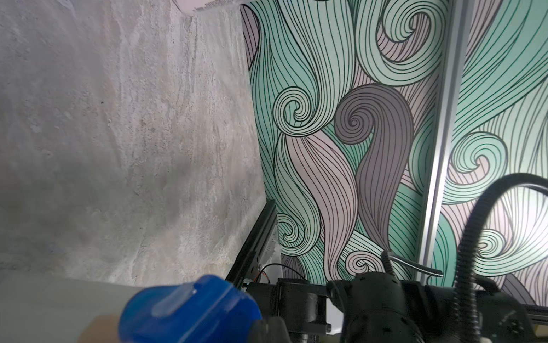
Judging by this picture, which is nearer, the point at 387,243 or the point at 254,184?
the point at 254,184

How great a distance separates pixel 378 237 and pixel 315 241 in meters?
0.17

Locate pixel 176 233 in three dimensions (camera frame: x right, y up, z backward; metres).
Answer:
(-0.112, -0.068, -0.265)

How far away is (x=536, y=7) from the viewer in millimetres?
470

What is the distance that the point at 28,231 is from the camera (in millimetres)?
135

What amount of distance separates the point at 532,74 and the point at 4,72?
2.489 ft

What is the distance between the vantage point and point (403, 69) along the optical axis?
1.765 ft

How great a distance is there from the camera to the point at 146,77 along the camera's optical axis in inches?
9.22

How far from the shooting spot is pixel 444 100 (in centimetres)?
52.6

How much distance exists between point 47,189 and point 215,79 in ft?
0.88

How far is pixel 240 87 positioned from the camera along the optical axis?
464mm

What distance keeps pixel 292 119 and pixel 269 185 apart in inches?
7.21

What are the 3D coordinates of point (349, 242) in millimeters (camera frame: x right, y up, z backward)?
(219, -197, -694)

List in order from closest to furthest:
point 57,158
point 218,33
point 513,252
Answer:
point 57,158 < point 218,33 < point 513,252

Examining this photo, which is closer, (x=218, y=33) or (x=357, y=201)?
(x=218, y=33)

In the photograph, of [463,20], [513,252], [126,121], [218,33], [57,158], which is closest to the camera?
[57,158]

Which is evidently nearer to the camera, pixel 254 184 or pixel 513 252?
pixel 254 184

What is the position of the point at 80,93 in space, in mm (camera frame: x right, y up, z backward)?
(-141, 53, -173)

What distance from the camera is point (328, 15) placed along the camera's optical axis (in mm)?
534

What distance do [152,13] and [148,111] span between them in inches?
3.67

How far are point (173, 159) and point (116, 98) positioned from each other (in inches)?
3.23

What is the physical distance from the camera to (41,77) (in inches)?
5.88

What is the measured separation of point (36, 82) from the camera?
0.480 ft
